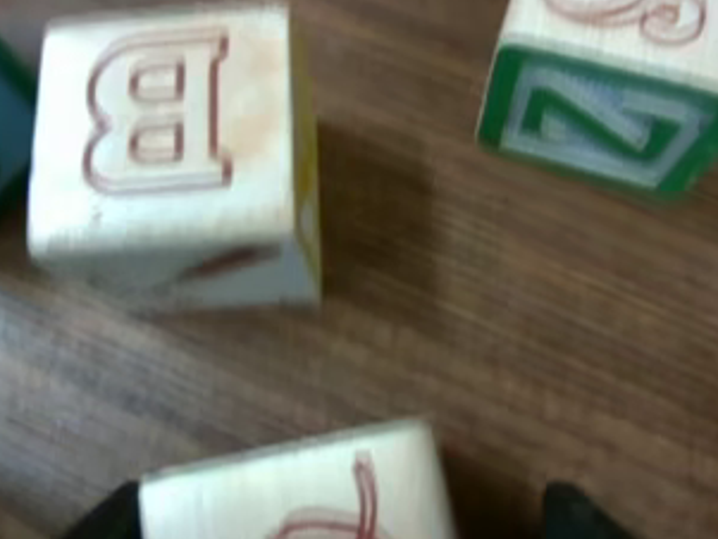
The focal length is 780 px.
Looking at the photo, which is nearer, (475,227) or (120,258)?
(120,258)

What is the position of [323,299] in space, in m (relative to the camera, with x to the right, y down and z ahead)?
(-0.005, 0.004, 0.111)

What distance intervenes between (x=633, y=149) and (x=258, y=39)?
1.98 inches

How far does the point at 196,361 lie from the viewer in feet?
0.360

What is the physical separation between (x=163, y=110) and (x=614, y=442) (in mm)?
71

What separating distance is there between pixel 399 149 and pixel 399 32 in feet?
0.067

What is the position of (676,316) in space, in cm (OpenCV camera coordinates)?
(4.4, 0.6, 10.8)

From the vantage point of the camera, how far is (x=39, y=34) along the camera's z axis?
126mm

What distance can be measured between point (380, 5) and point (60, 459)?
0.084 metres

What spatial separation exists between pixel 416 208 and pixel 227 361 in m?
0.035

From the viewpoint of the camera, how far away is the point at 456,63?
120 millimetres

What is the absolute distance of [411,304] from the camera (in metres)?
0.110

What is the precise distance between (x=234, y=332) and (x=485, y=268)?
1.45 inches

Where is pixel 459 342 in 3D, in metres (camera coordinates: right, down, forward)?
(0.014, 0.010, 0.108)

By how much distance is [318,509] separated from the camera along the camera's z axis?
0.243 feet

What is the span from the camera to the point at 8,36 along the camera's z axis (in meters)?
0.126

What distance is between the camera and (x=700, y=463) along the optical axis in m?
0.102

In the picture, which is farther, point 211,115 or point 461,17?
point 461,17

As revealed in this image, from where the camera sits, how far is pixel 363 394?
107 millimetres

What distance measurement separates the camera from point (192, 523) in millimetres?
75

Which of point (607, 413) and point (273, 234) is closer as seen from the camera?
point (273, 234)
